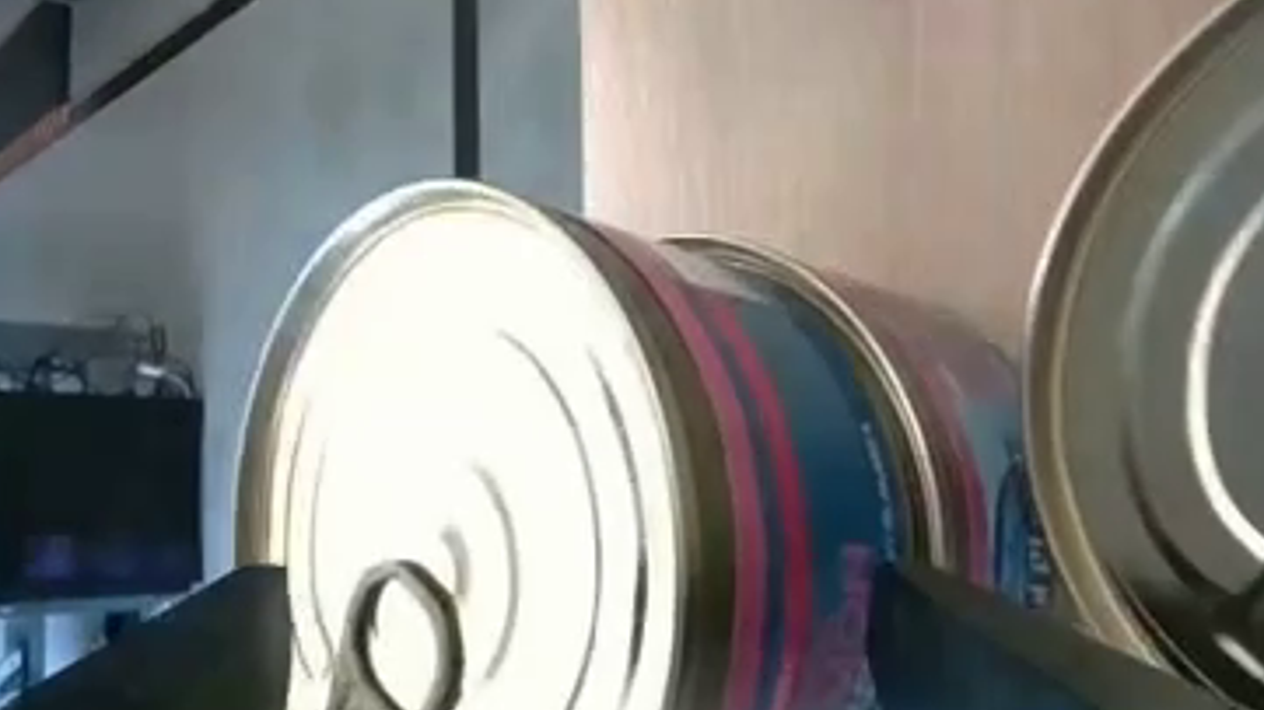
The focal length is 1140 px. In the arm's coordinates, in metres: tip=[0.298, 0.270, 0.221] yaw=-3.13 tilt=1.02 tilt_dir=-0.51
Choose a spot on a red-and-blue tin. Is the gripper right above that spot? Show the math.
Red-and-blue tin: at (589, 606)
Going straight down, the gripper lands at: (596, 619)
Offset right in the image: about 0.003 m
Offset up in the image: about 0.001 m
Image right, in the arm's axes = (cos(yaw), sin(yaw)) = (cos(-3.13), sin(-3.13)) = (-1.000, -0.012)
Image up, in the arm's axes = (-sin(yaw), cos(yaw)) = (0.012, -1.000)
Move = offset right * image right + offset up * image up = 0.003 * (-1.000, -0.012) + 0.001 * (0.012, -1.000) = (-0.003, -0.001) m
New position = tip + move = (0.298, 0.270) + (-0.003, -0.001) = (0.295, 0.269) m
Length of the move = sqrt((-0.003)^2 + (-0.001)^2) = 0.003 m
Lined up (within 0.02 m)? 0.003 < 0.02, so yes
